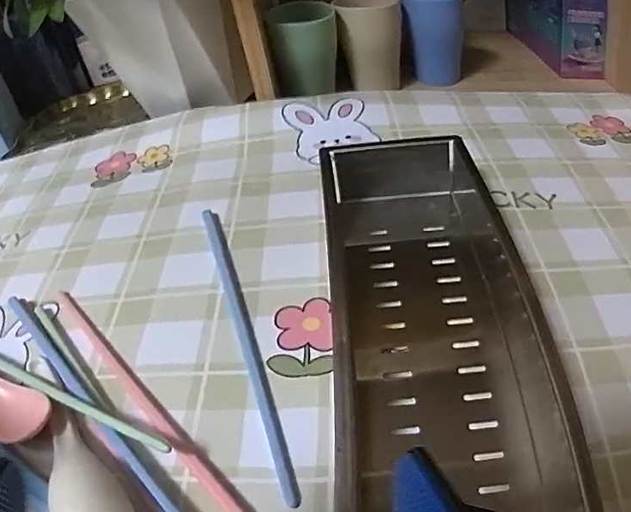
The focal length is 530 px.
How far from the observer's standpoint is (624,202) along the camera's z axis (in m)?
0.345

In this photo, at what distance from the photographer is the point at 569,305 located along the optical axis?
0.276 meters

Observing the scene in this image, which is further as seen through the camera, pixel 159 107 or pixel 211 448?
pixel 159 107

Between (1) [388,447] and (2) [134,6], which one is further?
(2) [134,6]

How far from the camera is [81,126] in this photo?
62.4cm

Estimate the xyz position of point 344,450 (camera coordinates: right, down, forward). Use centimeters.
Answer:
(1.2, 6.8, 18.0)

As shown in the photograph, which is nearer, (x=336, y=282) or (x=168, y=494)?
(x=168, y=494)

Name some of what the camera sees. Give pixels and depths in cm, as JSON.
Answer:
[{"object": "metal tray", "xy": [425, 364], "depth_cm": 25.6}]

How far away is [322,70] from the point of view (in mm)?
516

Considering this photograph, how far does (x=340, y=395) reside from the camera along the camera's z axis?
20.0 centimetres

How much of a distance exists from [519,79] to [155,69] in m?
0.409

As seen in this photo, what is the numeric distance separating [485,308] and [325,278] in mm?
95

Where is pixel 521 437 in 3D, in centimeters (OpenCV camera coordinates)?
(9.7, 7.7, 21.8)

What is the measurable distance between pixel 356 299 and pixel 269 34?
31.4cm

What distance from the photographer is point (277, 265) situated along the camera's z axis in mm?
325

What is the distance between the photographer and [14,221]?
16.38 inches

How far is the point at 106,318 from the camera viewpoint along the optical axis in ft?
0.999

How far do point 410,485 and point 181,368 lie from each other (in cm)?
19.2
